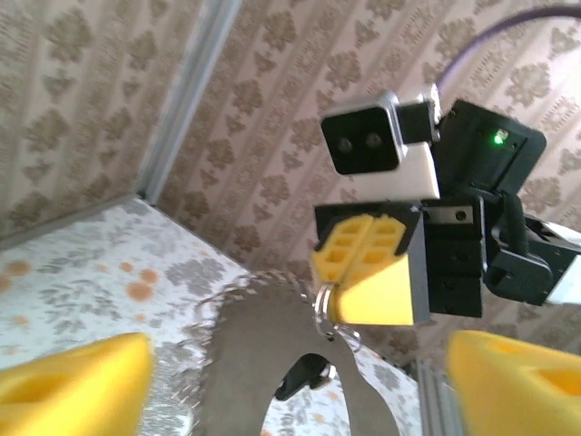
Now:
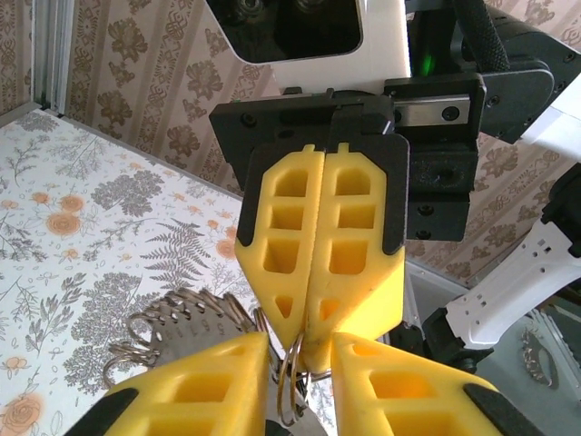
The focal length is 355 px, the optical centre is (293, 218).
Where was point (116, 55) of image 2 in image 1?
[208, 164]
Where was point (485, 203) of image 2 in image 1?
[537, 334]
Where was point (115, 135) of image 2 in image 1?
[190, 227]
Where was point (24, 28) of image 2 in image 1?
[147, 140]
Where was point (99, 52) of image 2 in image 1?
[195, 161]
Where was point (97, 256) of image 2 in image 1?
[161, 325]
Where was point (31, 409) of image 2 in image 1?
out of view
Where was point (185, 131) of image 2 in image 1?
[250, 230]
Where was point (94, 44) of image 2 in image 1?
[194, 154]
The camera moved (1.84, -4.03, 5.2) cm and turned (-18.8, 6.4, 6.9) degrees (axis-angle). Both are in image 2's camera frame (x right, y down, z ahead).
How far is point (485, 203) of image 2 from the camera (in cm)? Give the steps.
Same point in image 1: (537, 334)
Lens distortion: small
With the camera's turn undone = (537, 334) rotated by (18.8, -6.4, -6.9) degrees = (479, 186)
Shift in y = 186 - 203 = -17 px
Pixels from centre = 186 - 218 = -32 px
Depth = (focal length * move down - pixels from centre * move ahead) / shift = (355 * (-4.03) - (-32) * 5.2) / (-17) = (-1430.65 - (-166.4)) / (-17) = -1264.25 / (-17) = 74.4 cm
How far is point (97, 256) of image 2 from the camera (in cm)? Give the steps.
Same point in image 1: (161, 325)
Lens distortion: small
With the camera's turn undone = (161, 325) rotated by (18.8, -6.4, -6.9) degrees = (129, 225)
Shift in x = 129 - 97 = 32 px
Pixels from centre = 129 - 293 = -164 px
Depth = (focal length * move right - pixels from centre * move ahead) / shift = (355 * 1.84 - (-164) * 5.2) / 32 = (653.2 - (-852.8)) / 32 = 1506 / 32 = 47.1 cm
